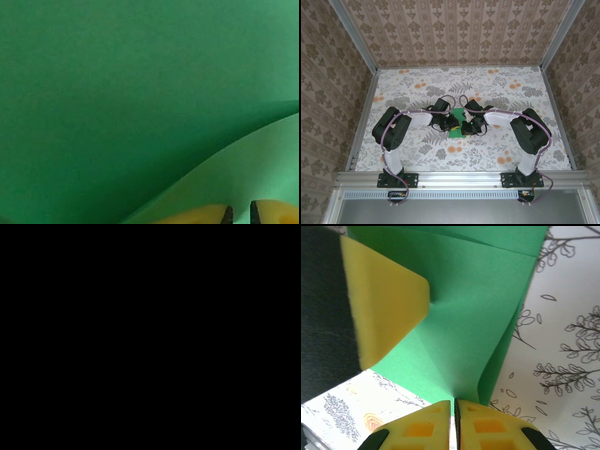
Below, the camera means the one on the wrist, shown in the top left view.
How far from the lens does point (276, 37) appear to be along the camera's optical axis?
7.8 centimetres

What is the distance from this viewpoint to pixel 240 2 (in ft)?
0.229

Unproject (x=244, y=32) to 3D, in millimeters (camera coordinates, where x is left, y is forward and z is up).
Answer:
(-17, 73, 14)

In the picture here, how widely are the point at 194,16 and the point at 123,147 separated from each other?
0.079 ft

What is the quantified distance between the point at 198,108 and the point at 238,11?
0.062ft

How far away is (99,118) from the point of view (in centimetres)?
6.7

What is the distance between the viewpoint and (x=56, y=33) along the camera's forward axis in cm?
5.7

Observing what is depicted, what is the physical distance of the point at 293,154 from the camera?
9.9 cm

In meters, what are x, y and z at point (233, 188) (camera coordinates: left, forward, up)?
(-0.018, 0.092, -0.017)

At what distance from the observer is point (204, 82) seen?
0.245 feet

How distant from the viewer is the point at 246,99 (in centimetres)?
8.2

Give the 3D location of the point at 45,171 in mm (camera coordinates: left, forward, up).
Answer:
(15, 66, -8)

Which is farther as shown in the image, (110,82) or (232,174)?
(232,174)

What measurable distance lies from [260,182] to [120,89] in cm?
4.7

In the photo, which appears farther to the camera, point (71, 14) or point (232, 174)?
point (232, 174)

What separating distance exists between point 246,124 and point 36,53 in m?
0.046

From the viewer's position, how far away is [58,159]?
0.218 ft

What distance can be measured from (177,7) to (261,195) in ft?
0.179

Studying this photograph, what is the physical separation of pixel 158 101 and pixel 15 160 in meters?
0.023

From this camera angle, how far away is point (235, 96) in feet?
0.263
